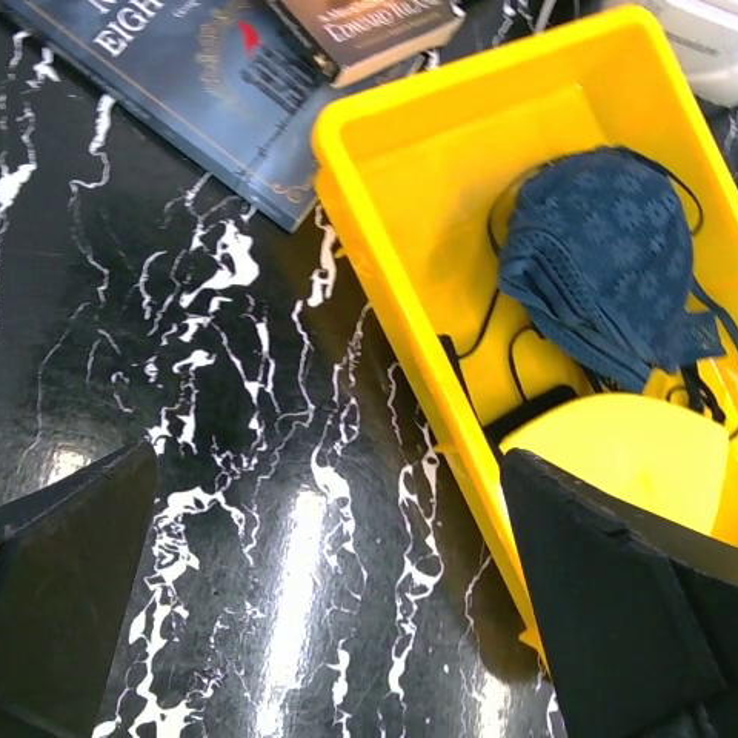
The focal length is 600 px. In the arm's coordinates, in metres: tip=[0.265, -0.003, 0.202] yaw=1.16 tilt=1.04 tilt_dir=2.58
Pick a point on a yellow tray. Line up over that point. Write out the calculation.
Yellow tray: pixel (417, 152)
Where the gripper would land: (243, 459)
Gap right in the image: about 0.099 m
Gap up in the image: about 0.190 m
Image right, in the arm's axes = (cos(yaw), sin(yaw)) = (cos(1.16), sin(1.16)) = (0.399, 0.917)
Image up, in the arm's axes = (-sin(yaw), cos(yaw)) = (-0.917, 0.399)
Move = gap right * image right + gap up * image up = 0.099 * (0.399, 0.917) + 0.190 * (-0.917, 0.399) = (-0.135, 0.167) m
New position = tip + move = (0.265, -0.003) + (-0.135, 0.167) = (0.130, 0.164) m
Length of the move = sqrt((-0.135)^2 + 0.167^2) = 0.215 m
Lined up before the move (within 0.02 m)? 0.215 >= 0.02, so no
